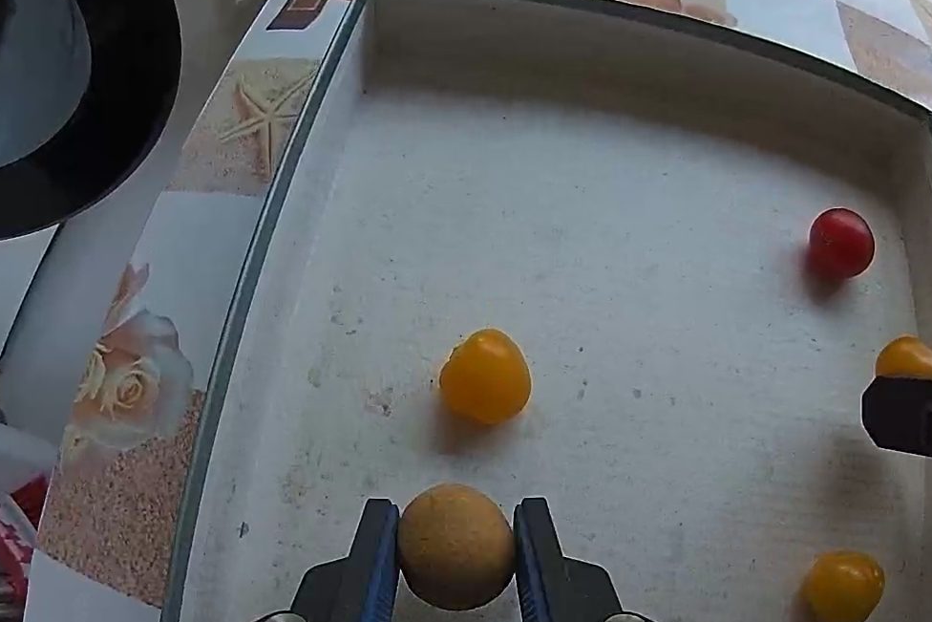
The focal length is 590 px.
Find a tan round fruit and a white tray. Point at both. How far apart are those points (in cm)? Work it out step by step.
Tan round fruit: pixel (454, 532), depth ≈ 11.0 cm
White tray: pixel (607, 183), depth ≈ 17.5 cm
Offset across the image ≈ 10.1 cm
Depth offset = 17.5 - 11.0 = 6.5 cm
Distance = sqrt(offset across the image^2 + depth offset^2) = sqrt(10.1^2 + 6.5^2) = 12.0 cm
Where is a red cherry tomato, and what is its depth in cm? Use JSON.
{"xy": [841, 244], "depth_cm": 15.2}
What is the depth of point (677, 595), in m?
0.14
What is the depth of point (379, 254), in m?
0.17
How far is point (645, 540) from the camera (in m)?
0.14
